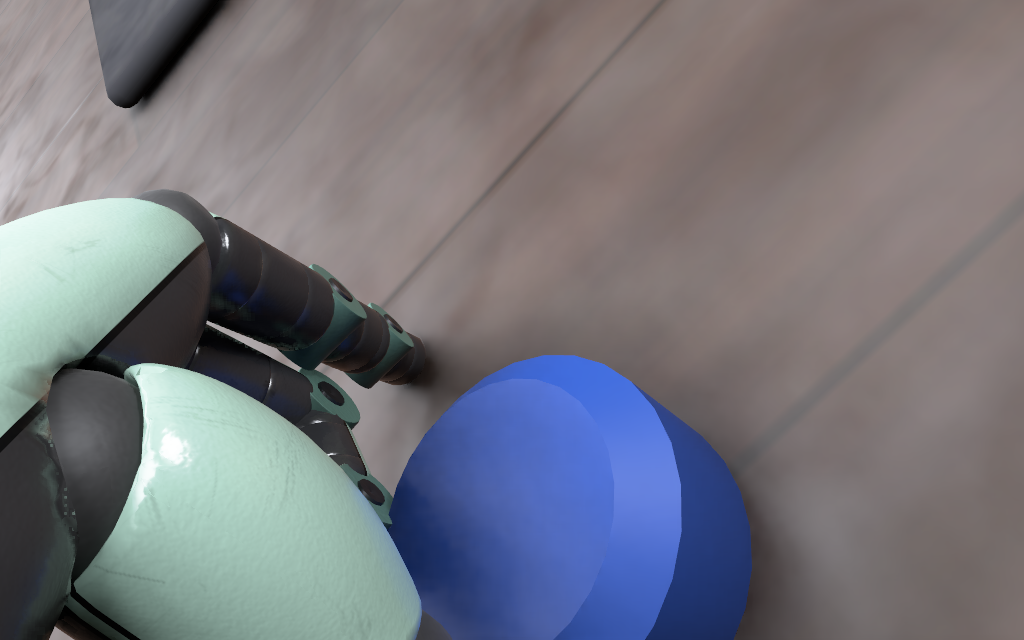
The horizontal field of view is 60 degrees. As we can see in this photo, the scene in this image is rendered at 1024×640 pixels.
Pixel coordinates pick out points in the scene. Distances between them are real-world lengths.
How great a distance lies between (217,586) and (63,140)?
15.47 inches

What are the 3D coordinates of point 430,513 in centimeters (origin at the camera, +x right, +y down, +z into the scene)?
(-1.2, 2.8, 12.8)

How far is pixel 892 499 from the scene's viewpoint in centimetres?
11.6

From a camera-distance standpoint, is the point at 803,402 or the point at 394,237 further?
the point at 394,237

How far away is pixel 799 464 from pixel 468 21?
0.151 m

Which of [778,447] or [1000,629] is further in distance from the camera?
[778,447]

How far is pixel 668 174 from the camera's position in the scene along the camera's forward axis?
164 millimetres

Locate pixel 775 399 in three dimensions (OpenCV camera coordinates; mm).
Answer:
(39, 12, 132)

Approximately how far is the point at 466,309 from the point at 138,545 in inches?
4.61

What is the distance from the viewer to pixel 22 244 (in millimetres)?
85

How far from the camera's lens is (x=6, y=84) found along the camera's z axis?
52.1cm

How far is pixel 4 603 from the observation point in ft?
0.195

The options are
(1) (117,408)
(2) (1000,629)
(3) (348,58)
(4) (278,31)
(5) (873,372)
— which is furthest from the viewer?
(4) (278,31)

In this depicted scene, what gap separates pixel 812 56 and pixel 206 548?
12.9 centimetres

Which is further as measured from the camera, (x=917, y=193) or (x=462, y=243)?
(x=462, y=243)

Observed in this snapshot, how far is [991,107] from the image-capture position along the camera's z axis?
0.425 ft

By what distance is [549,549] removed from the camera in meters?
0.113

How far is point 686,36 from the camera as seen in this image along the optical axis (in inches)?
6.92

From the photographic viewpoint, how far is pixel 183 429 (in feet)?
0.245

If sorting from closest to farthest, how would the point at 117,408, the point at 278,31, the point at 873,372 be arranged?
1. the point at 117,408
2. the point at 873,372
3. the point at 278,31

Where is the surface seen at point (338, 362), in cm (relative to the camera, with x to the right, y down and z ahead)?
(-3.1, 0.8, 16.0)
